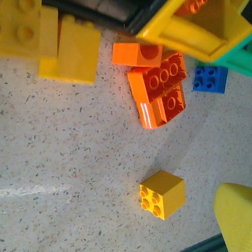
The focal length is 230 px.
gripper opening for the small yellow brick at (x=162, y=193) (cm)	5
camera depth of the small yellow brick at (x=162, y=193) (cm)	24
